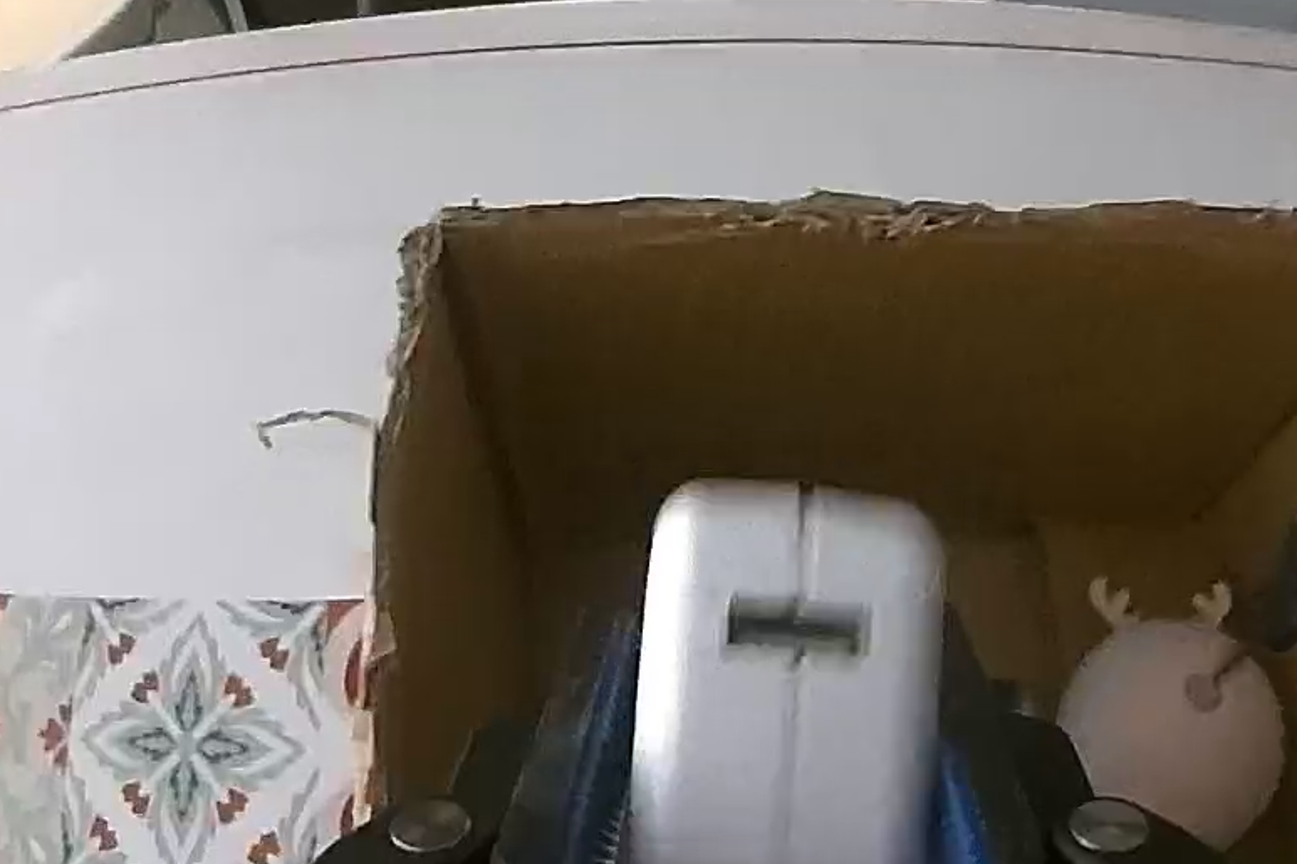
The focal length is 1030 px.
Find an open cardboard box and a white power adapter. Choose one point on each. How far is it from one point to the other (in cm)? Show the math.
Open cardboard box: pixel (916, 309), depth ~ 21.4 cm
White power adapter: pixel (791, 712), depth ~ 8.6 cm
Offset across the image ~ 5.2 cm
Depth offset = 21.4 - 8.6 = 12.8 cm
Total distance = sqrt(offset across the image**2 + depth offset**2) = sqrt(5.2**2 + 12.8**2) = 13.8 cm
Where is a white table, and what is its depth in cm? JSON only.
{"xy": [145, 275], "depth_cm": 36.2}
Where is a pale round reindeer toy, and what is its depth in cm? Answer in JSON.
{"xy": [1177, 712], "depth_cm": 24.8}
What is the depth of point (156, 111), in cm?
41.6
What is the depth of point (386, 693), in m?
0.138
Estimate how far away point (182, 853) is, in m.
0.247
